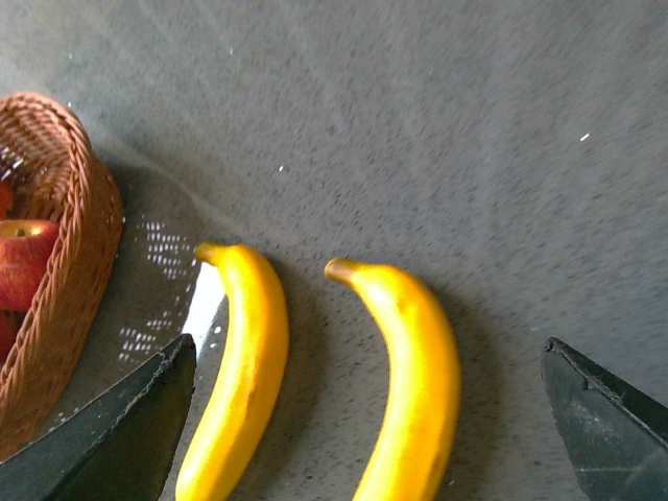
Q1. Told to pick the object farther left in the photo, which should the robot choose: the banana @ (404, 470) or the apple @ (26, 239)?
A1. The apple.

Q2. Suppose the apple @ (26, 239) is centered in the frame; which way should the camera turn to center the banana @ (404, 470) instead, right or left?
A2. Right.

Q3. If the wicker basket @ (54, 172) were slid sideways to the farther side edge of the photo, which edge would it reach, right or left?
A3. Right.

